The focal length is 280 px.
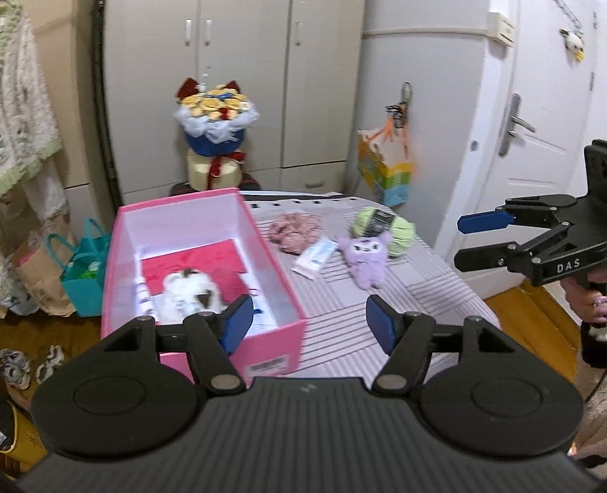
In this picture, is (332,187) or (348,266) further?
(332,187)

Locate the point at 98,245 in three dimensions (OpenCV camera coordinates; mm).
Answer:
(-880, 52, 962)

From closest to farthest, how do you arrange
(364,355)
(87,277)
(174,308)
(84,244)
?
(174,308) < (364,355) < (87,277) < (84,244)

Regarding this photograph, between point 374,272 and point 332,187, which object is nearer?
point 374,272

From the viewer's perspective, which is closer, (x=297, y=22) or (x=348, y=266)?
(x=348, y=266)

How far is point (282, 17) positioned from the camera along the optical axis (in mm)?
869

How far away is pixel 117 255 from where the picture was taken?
32.9 centimetres

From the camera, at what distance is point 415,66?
0.850m

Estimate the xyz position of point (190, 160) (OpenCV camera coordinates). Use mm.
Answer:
(-404, -256, 912)

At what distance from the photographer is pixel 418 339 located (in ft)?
0.262

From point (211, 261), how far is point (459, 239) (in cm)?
88.1

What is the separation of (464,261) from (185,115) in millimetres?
807

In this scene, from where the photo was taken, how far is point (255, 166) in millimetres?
1203

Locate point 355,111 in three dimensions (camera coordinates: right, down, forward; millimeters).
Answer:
(239, -595, 1275)

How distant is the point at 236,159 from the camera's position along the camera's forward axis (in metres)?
0.933

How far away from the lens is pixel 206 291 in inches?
12.57

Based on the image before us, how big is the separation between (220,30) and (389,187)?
0.862m

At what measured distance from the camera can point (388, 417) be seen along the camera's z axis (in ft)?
0.155

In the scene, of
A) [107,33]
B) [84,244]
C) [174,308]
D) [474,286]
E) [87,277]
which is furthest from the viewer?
[474,286]

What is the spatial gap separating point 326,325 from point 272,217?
0.967 feet

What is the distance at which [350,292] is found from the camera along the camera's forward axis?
0.459 metres

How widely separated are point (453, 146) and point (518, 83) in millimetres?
348

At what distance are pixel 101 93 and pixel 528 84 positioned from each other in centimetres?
154.5
